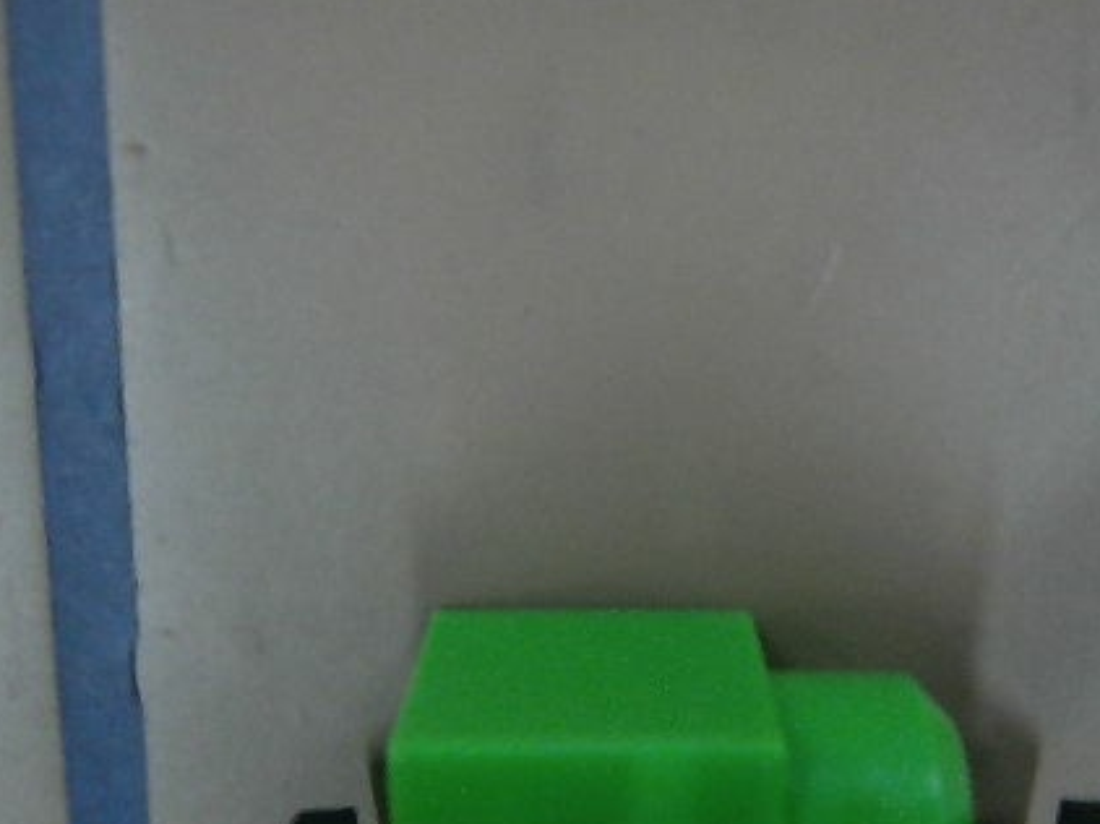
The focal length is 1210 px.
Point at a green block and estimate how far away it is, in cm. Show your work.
Location: (616, 796)
Edge pixels: (392, 821), (968, 821)
Size in pixels = 968 - 392 = 576 px
Real size ~ 5.7 cm
Depth = focal length * real size / size in pixels = 1210 * 5.7 / 576 = 12.0 cm
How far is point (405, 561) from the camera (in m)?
0.14
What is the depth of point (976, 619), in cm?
14.4
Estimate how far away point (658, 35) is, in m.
0.13
